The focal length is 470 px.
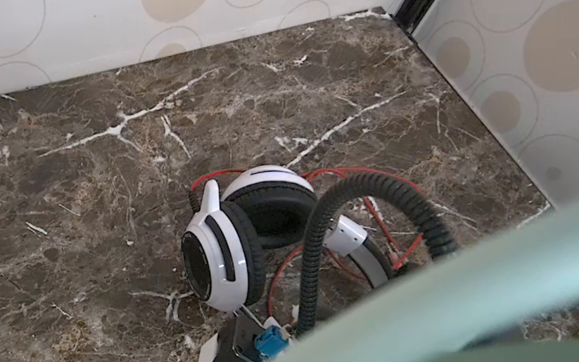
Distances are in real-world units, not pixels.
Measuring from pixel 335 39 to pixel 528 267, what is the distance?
75.8 centimetres

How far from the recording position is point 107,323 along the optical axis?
43.4 cm

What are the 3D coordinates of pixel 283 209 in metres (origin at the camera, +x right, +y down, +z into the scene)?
(-0.010, 0.027, 0.488)

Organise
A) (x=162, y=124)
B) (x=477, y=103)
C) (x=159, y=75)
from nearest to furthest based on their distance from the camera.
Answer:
(x=162, y=124) < (x=159, y=75) < (x=477, y=103)

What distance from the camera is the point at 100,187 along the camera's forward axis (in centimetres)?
51.7

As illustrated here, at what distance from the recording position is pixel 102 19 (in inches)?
22.55

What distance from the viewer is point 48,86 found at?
0.568 m

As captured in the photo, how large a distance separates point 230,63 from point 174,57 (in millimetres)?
79

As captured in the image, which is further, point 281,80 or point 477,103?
point 477,103

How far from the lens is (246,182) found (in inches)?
19.02

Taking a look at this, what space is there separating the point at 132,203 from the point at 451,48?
59.9cm

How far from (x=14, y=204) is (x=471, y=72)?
718 mm

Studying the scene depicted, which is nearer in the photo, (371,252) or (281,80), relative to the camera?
(371,252)

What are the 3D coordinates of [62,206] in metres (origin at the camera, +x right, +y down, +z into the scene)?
(-0.250, 0.022, 0.486)

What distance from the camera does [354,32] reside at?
0.825 metres

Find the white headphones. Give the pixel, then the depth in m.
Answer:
(235, 244), 0.427 m

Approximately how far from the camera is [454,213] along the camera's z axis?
0.680m

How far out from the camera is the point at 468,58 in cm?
88.1
